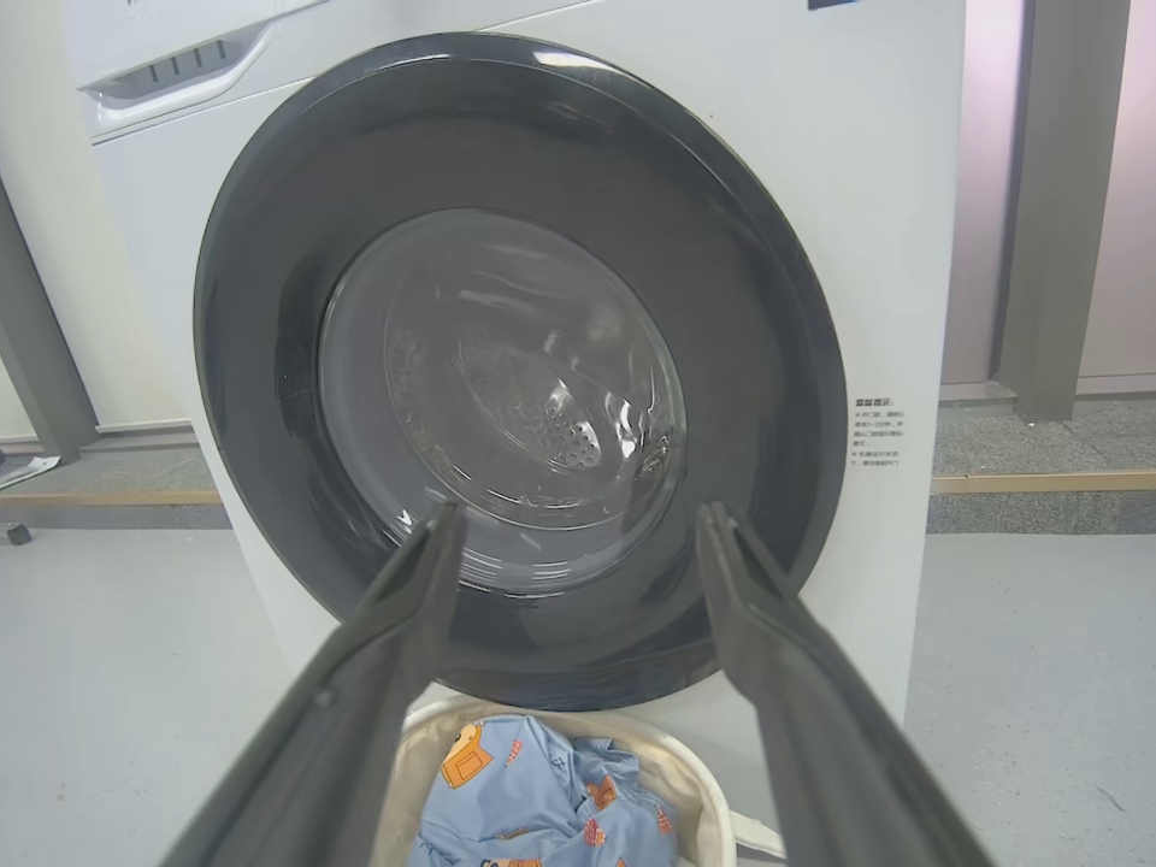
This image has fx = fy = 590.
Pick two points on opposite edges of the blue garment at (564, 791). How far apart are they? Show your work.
Physical size ≈ 17.3 cm
Edge pixels: (430, 791), (646, 791)
Apparent size = 646 - 430 = 216 px
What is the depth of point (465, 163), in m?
0.366
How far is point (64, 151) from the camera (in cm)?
145.4
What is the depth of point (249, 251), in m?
0.420
